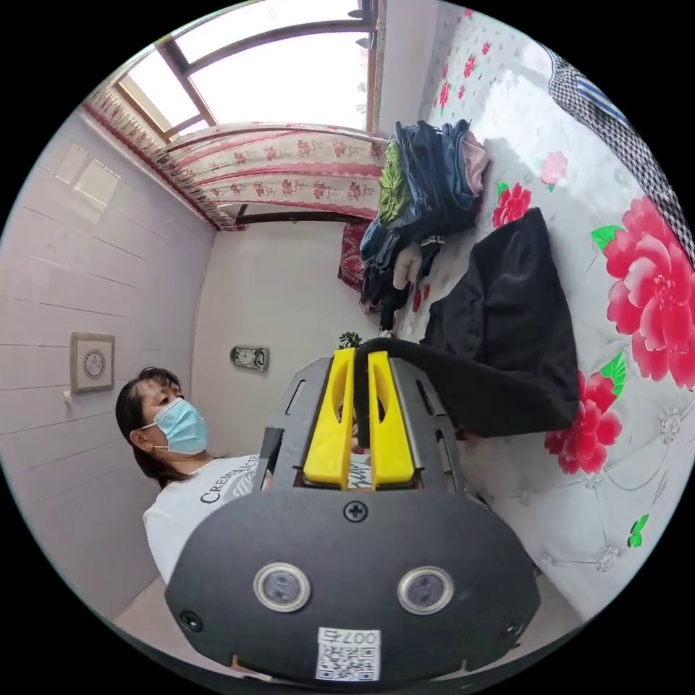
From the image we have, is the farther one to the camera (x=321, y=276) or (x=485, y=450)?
(x=321, y=276)

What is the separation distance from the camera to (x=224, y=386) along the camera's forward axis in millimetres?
2434

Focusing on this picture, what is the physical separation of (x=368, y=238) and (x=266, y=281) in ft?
6.288

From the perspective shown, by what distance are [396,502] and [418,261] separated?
1127mm

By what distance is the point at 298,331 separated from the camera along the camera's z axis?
2.476 m

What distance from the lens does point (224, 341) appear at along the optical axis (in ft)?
7.997

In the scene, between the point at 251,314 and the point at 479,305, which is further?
the point at 251,314

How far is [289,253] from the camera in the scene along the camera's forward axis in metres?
2.446

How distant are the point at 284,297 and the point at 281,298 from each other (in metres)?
0.050

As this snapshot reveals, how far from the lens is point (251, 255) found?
2430 millimetres

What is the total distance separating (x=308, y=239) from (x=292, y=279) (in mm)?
596

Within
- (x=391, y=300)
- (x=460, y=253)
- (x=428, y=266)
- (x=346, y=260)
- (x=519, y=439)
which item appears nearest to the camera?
(x=519, y=439)

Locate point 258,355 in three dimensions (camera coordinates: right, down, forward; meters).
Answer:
(-1.070, 0.017, 2.416)

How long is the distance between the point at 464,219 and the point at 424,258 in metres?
0.446

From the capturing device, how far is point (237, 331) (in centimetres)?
244.2

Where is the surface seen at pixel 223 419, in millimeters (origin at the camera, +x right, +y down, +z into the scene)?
(-1664, 900, 2429)

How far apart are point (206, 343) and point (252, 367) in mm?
798

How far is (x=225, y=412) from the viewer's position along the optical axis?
243.1 centimetres

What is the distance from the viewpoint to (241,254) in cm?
242.6

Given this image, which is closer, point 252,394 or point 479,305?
point 479,305

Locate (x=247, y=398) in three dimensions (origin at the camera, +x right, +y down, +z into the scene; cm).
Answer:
(-126.4, 58.0, 243.8)

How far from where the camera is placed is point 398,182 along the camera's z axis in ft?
1.747

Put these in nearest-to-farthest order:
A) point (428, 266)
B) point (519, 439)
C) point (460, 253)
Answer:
point (519, 439), point (460, 253), point (428, 266)
